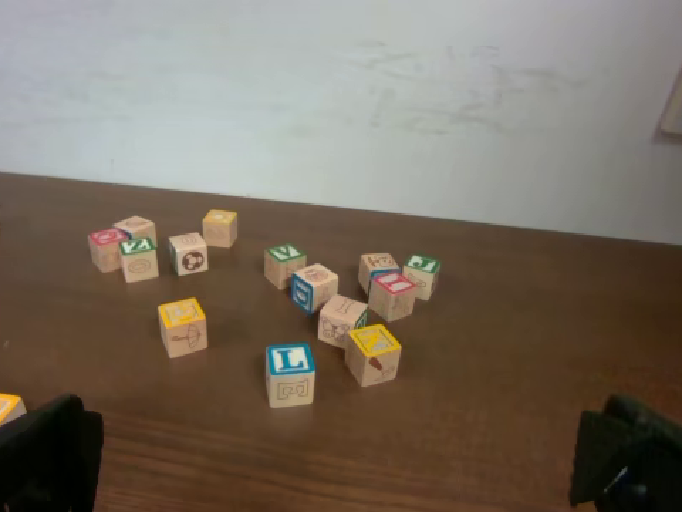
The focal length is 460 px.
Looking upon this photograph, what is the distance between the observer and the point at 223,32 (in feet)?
1.750

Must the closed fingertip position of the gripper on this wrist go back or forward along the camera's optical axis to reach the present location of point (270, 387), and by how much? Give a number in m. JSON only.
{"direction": "forward", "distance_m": 0.209}

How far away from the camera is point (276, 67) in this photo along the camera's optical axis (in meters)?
0.548

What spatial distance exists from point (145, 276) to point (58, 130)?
12.73 inches

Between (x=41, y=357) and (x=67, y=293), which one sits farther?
(x=67, y=293)

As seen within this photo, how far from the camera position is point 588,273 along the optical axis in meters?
0.526

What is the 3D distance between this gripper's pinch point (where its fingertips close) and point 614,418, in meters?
0.056

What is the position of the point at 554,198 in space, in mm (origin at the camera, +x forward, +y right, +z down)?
(599, 271, -73)

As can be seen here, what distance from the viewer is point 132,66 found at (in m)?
0.558

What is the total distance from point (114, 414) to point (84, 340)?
0.287 feet

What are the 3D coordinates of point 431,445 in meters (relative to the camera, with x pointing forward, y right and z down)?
(0.299, 0.058, 0.122)

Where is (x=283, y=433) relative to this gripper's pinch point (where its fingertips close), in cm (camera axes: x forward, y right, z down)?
(20.1, -3.2, 8.0)

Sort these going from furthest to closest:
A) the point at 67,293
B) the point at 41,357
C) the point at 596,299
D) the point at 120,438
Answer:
the point at 596,299, the point at 67,293, the point at 41,357, the point at 120,438

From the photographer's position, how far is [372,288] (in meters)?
0.416

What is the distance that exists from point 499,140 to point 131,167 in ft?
1.594

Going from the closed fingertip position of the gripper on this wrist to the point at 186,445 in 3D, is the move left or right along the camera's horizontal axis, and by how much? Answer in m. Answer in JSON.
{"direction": "left", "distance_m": 0.090}

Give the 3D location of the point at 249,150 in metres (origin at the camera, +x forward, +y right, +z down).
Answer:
(0.600, -0.121, -0.139)

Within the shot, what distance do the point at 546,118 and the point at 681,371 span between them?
1.003 ft

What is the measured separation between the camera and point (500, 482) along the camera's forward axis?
28.1cm

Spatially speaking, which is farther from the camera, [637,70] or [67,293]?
[637,70]

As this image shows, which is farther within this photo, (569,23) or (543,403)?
(569,23)

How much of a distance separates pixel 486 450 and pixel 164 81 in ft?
1.758

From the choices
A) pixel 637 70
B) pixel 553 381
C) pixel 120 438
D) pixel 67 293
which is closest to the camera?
pixel 120 438

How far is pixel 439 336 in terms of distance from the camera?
0.401m

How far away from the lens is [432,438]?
0.305 meters

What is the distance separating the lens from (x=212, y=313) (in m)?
0.399

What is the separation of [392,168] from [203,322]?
1.131ft
